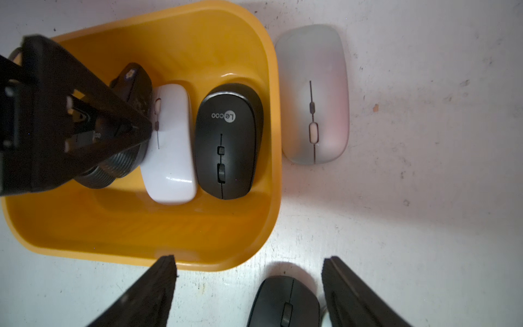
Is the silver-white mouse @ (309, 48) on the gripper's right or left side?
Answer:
right
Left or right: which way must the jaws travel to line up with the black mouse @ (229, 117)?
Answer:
left
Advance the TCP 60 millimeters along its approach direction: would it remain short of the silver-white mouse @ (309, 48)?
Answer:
yes
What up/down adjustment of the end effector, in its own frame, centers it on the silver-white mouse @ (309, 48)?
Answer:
10.0 centimeters up
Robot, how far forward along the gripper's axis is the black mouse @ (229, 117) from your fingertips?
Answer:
approx. 9.0 centimeters
